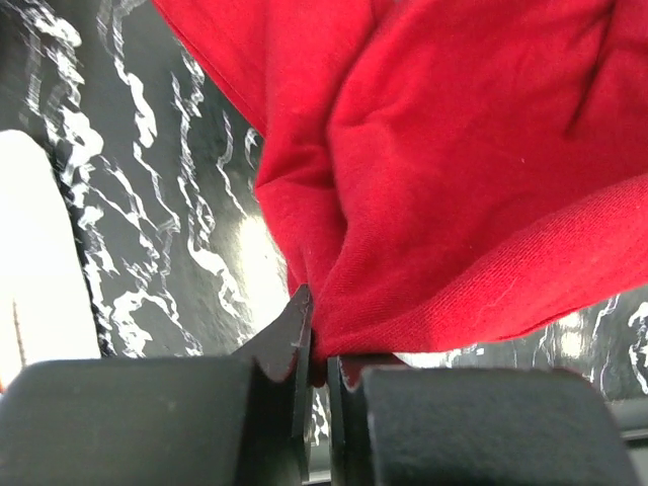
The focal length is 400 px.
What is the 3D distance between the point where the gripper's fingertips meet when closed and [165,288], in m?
0.221

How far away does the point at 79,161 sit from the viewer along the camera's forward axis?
0.313 metres

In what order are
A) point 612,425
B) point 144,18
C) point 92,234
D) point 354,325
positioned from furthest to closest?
point 92,234 → point 144,18 → point 354,325 → point 612,425

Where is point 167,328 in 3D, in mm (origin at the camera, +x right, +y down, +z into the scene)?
(-133, 69, 332)

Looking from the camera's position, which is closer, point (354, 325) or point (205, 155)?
point (354, 325)

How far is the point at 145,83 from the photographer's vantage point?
0.993ft

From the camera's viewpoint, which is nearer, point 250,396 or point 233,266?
point 250,396

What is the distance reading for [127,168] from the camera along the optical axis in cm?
31.3

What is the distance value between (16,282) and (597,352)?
0.485 m

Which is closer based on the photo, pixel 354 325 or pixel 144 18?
pixel 354 325

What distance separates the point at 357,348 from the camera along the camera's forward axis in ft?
0.288

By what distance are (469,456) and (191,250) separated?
316mm

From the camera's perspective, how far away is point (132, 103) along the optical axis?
30.5 cm

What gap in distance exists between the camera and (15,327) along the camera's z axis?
1.077 ft

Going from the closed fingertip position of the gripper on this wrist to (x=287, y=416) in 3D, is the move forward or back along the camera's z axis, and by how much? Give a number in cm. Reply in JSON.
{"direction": "back", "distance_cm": 10.0}

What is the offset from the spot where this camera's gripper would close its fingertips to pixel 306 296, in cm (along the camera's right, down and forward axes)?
(-0.4, -0.3, -1.8)

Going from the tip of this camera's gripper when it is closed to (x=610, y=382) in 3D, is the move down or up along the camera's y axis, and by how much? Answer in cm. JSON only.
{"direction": "down", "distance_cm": 9.4}

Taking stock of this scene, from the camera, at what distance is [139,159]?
31.1 centimetres

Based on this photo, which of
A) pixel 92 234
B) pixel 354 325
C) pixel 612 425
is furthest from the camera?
pixel 92 234

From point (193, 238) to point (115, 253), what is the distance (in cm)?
6.7

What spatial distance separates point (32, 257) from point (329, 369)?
339mm

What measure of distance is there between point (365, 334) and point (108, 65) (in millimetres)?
317

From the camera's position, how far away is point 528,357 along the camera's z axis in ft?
1.071

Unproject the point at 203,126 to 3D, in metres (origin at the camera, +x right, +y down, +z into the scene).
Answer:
(-0.095, -0.094, 0.306)

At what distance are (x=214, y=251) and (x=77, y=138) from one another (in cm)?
14.0

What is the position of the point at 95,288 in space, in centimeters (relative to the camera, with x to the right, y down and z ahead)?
(-19.3, 3.5, 32.8)

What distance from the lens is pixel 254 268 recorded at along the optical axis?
12.68 inches
